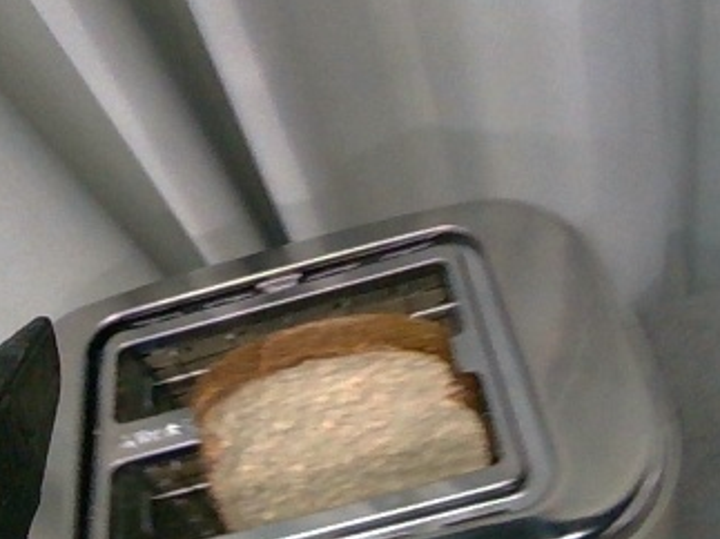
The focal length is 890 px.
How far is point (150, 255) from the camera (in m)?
0.46
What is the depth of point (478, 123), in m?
0.46
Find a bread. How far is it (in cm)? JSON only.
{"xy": [328, 413], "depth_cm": 29.8}
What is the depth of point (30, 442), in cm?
9.0
